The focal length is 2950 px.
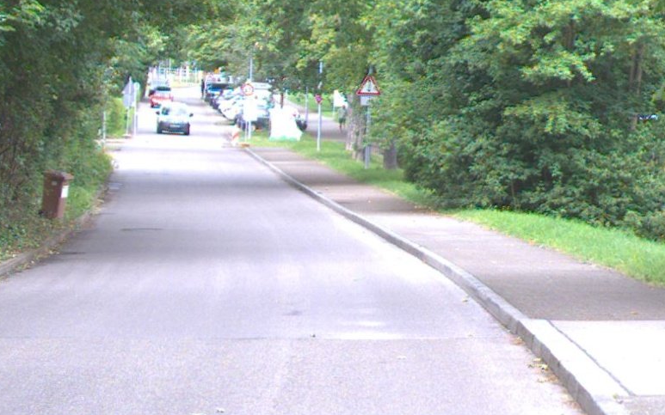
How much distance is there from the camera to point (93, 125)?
56.7m

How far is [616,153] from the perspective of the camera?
61.2 meters

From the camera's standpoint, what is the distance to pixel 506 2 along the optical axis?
206 ft

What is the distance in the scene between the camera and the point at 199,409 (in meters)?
17.4

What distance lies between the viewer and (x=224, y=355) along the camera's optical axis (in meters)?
22.4

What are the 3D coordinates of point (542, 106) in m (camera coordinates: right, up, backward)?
(4.32, 2.05, -60.62)

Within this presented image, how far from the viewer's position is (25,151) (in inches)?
1760

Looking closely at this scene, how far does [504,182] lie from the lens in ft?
205

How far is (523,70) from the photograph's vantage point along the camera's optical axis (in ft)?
198

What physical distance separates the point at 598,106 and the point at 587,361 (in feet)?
134

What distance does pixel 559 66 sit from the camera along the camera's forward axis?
195 ft

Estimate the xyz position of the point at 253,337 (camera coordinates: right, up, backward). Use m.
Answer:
(-0.65, -1.06, -24.39)

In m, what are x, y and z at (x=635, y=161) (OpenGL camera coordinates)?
(6.27, 0.96, -60.95)
